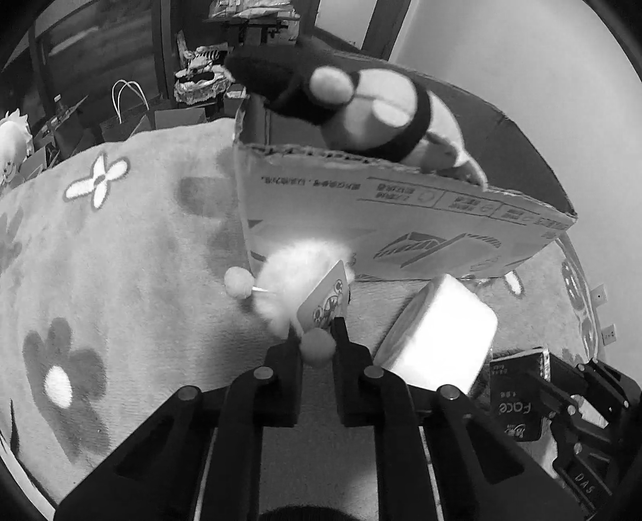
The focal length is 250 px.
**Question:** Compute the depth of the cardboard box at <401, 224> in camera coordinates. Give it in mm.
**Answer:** 110

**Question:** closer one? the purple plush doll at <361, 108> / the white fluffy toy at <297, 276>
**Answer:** purple plush doll

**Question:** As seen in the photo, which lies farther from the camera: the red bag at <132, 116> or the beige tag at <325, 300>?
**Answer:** red bag

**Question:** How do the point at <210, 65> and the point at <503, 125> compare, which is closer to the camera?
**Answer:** point at <503, 125>

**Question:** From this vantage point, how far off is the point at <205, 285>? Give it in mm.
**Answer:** 154

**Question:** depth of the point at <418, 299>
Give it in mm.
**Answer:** 149

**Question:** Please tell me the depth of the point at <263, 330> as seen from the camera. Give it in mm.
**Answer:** 149

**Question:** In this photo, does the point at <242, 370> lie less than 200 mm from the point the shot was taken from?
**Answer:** yes

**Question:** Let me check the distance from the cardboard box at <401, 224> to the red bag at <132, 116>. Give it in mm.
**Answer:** 764

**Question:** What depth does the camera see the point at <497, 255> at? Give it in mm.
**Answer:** 151

